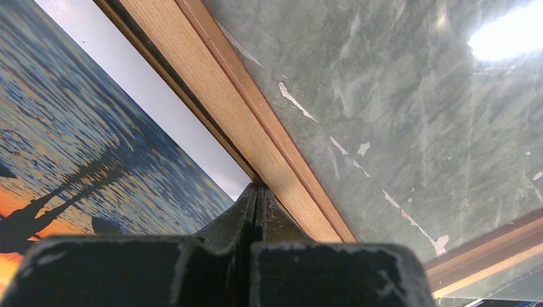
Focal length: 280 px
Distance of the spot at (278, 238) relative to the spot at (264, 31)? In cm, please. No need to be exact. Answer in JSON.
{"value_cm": 8}

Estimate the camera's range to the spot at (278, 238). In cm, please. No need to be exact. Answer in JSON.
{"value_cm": 8}

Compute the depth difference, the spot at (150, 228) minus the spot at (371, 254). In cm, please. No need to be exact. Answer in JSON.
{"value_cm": 12}

